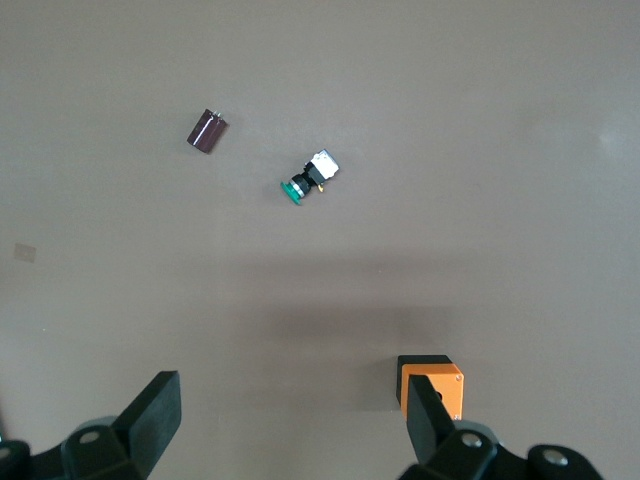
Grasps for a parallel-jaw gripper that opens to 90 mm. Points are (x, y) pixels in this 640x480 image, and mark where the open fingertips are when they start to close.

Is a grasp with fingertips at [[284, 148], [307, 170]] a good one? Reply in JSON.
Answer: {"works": false, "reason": "finger_hits_object"}

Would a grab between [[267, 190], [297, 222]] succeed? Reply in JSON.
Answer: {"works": false, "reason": "misses"}

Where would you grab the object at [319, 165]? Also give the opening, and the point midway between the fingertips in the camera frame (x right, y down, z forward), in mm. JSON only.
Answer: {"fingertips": [[297, 162], [327, 195]], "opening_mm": 61, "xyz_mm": [-14, -86, 535]}

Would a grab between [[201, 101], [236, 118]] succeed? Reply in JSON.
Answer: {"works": false, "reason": "slips"}

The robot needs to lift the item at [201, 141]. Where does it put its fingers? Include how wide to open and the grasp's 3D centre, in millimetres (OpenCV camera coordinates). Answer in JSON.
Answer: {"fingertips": [[192, 122], [224, 143]], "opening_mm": 50, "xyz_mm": [-155, -148, 525]}

